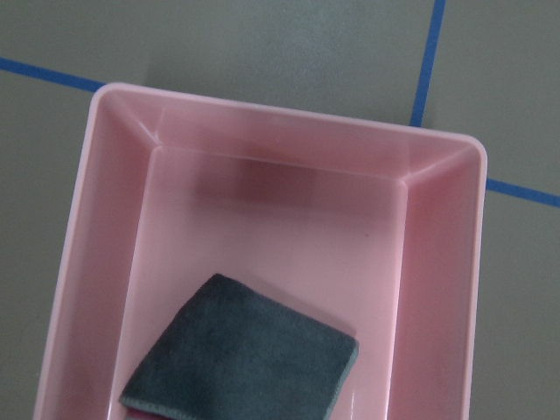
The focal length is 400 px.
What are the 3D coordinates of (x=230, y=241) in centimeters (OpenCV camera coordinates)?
(-4.2, 2.8, 33.6)

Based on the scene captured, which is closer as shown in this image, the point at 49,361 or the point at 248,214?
the point at 49,361

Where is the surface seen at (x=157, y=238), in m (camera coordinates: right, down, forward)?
(-0.101, 0.024, 0.332)

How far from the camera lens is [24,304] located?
322 millimetres

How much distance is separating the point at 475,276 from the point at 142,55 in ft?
1.026

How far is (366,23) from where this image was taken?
1.207ft

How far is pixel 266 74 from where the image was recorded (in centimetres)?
35.6

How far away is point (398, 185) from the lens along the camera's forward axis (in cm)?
35.1

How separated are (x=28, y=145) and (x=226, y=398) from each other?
0.855 feet

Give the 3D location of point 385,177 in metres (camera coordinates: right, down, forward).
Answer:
(0.090, -0.027, 0.348)

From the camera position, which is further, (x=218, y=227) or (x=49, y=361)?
(x=218, y=227)

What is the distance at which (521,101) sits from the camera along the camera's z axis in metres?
0.371

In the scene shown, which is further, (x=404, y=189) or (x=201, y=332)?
(x=404, y=189)

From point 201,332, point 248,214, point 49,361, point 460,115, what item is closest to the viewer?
point 49,361

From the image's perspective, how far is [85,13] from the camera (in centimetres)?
35.0

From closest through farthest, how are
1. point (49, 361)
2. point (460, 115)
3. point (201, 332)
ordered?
point (49, 361), point (201, 332), point (460, 115)

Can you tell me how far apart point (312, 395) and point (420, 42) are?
32.0 cm

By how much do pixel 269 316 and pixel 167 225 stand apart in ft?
0.367

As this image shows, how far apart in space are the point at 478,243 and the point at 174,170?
0.235 metres

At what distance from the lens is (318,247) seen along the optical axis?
1.118 ft

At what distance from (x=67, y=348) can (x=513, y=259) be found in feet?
1.160

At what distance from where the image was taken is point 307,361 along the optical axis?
320mm

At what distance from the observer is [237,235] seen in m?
0.337
